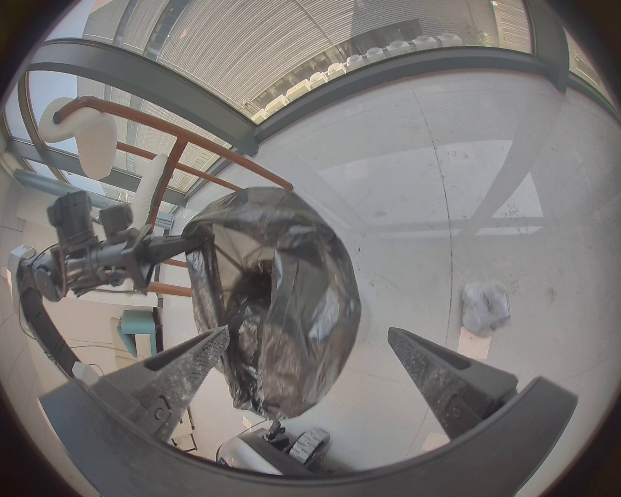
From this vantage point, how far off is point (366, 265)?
390 mm
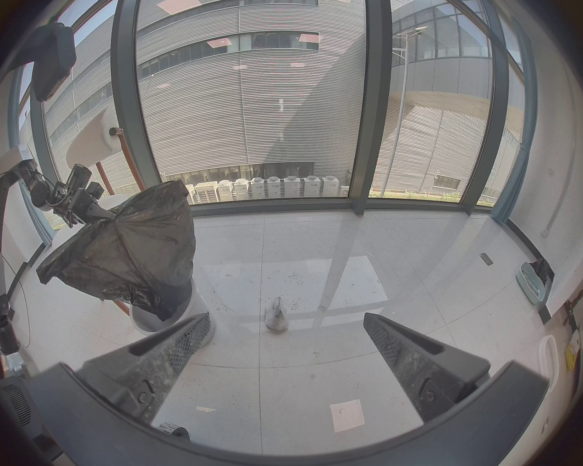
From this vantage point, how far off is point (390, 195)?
1218 mm
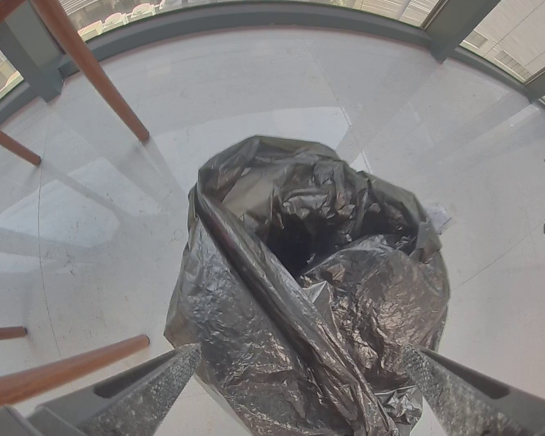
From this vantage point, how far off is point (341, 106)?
514 mm
